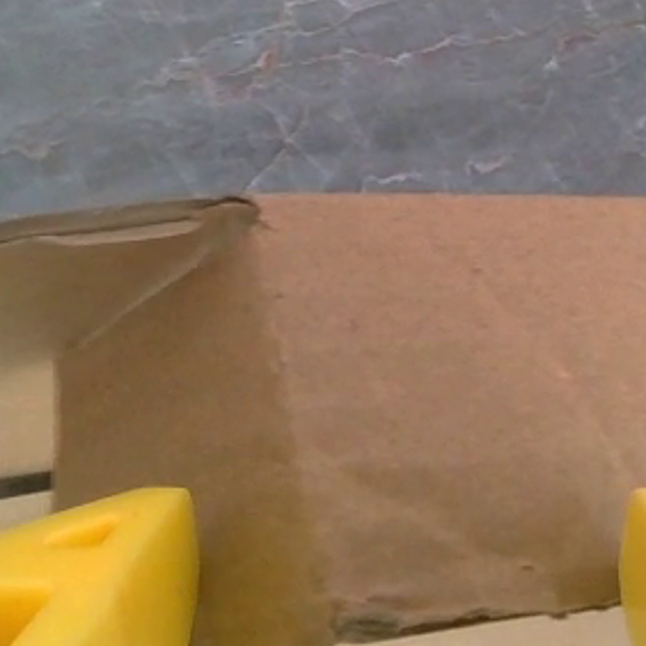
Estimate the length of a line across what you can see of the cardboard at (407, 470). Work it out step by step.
Actual size ~ 4.7 cm
Edges: (407, 198), (407, 631)
Size in pixels = 631 - 198 = 433 px
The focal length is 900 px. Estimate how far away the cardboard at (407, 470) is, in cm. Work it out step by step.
Distance from the camera = focal length * actual size / size in pixels = 900 * 4.7 / 433 = 9.8 cm
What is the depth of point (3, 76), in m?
0.239
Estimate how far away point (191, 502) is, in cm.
9.6
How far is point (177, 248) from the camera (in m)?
0.102
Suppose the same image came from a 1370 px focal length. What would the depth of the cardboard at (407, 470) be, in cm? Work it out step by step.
Distance from the camera = focal length * actual size / size in pixels = 1370 * 4.7 / 433 = 14.9 cm
